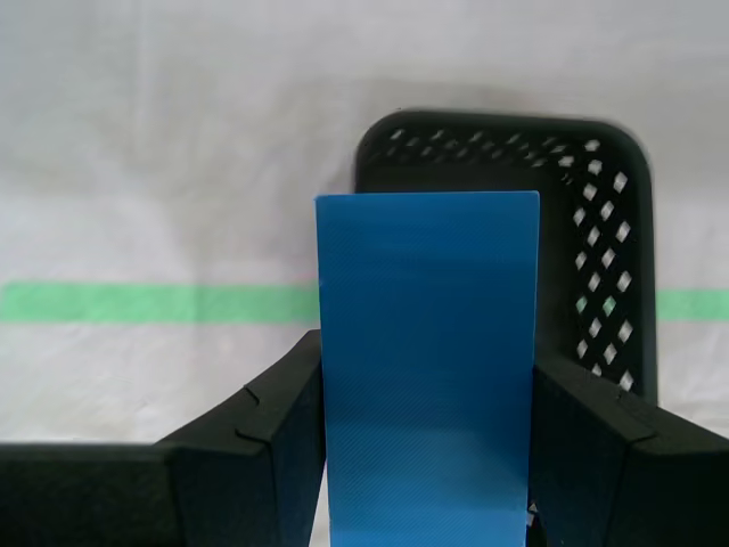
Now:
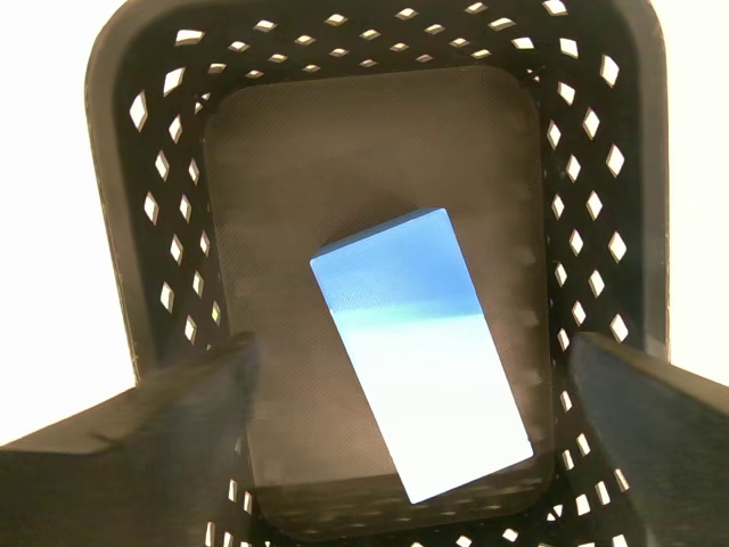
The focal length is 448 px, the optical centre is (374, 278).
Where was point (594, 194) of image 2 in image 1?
[608, 251]
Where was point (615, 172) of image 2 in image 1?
[621, 240]
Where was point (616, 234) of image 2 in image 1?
[624, 273]
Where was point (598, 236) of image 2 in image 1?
[611, 276]
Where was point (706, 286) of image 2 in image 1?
[669, 324]
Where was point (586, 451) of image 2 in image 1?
hidden
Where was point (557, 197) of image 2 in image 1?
[580, 254]
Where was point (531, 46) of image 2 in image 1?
[568, 164]
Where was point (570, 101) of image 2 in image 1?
[592, 196]
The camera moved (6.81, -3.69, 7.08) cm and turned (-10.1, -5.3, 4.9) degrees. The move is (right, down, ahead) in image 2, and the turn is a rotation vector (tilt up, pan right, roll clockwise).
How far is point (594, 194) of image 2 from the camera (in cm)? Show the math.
Match in image 1: (608, 251)
Lens distortion: small
With the camera's turn undone = (608, 251) rotated by (10.1, 5.3, -4.9) degrees = (665, 142)
Parallax in x = 665 − 594 = 71 px
Pixels from centre = 665 − 374 = 291 px
Depth = (focal length × move right − pixels from centre × move ahead) ÷ parallax = (448 × 6.81 − 291 × 7.08) ÷ 71 = (3050.88 − 2060.28) ÷ 71 = 990.6 ÷ 71 = 14.0 cm
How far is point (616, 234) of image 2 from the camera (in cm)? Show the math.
Match in image 1: (624, 273)
Lens distortion: small
With the camera's turn undone = (624, 273) rotated by (10.1, 5.3, -4.9) degrees = (683, 165)
Parallax in y = 165 − 234 = -69 px
Pixels from centre = 165 − 278 = -113 px
Depth = (focal length × move down − pixels from centre × move ahead) ÷ parallax = (448 × (-3.69) − (-113) × 7.08) ÷ (-69) = (-1653.12 − (-800.04)) ÷ (-69) = -853.08 ÷ (-69) = 12.4 cm
